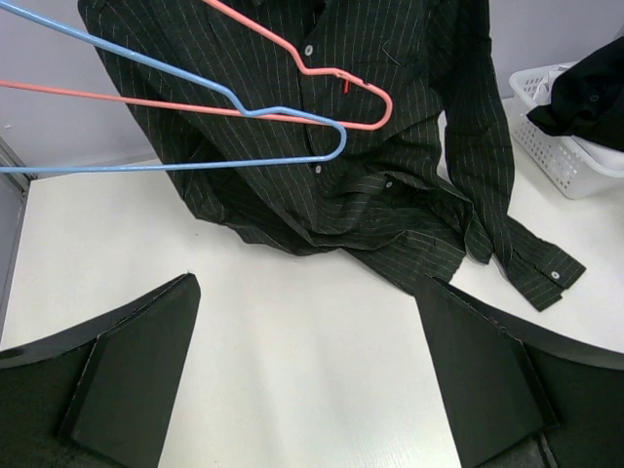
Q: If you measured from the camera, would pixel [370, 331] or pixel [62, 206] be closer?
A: pixel [370, 331]
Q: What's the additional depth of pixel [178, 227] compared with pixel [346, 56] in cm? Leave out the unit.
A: 14.8
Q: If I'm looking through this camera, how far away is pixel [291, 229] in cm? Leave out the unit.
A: 52.3
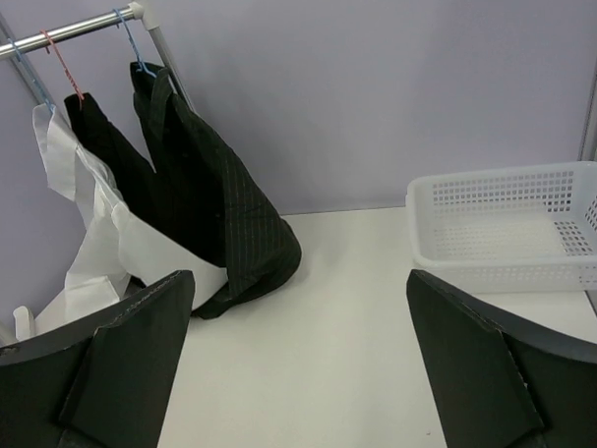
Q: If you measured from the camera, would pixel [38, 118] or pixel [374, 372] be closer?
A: pixel [374, 372]
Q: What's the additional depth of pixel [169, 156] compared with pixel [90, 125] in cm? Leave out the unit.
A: 9.2
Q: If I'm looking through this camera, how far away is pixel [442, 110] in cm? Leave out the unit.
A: 76.4
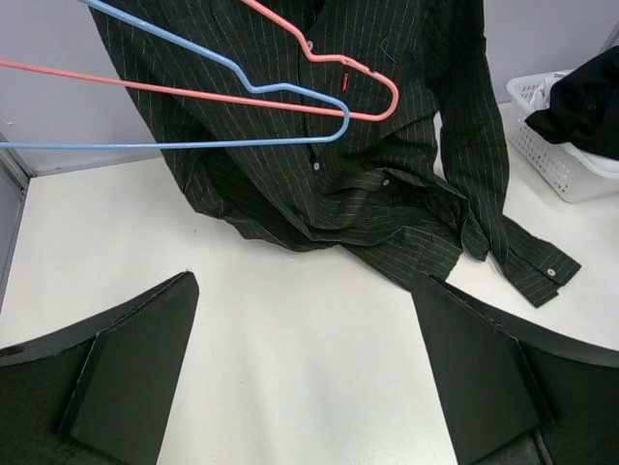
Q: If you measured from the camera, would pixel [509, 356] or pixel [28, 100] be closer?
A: pixel [509, 356]
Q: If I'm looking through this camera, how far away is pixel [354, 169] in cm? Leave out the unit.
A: 58.0
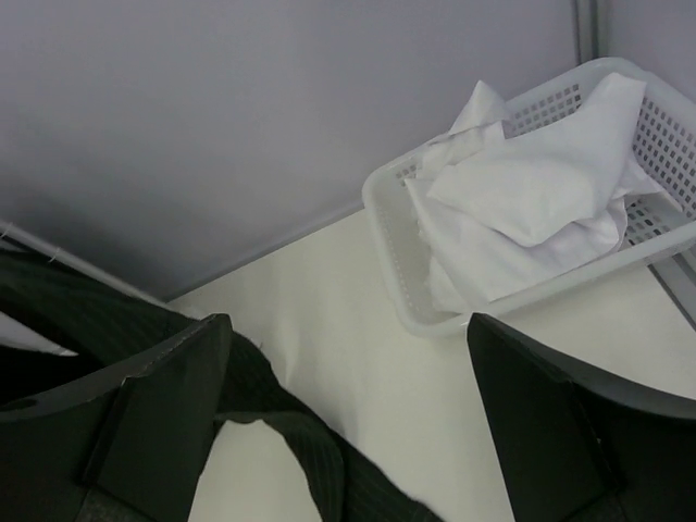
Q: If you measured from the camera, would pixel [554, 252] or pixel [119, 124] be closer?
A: pixel [554, 252]
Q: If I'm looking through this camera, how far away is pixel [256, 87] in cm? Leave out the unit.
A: 55.1
